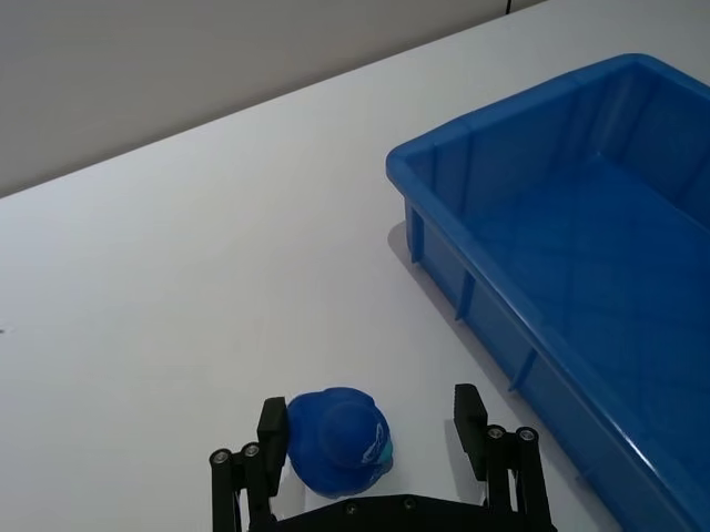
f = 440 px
Distance of the point at column 314, row 264 from the lens, in cm? Answer: approx. 26.2 cm
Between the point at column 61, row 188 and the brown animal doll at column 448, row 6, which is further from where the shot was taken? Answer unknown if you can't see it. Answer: unknown
Give the pixel coordinates of the box. Answer unknown if you can't see it. Answer: column 521, row 111
Is the point at column 433, row 140 or the point at column 585, row 243 the nearer one? Answer: the point at column 433, row 140
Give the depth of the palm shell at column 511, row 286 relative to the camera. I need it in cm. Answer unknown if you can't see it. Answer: unknown
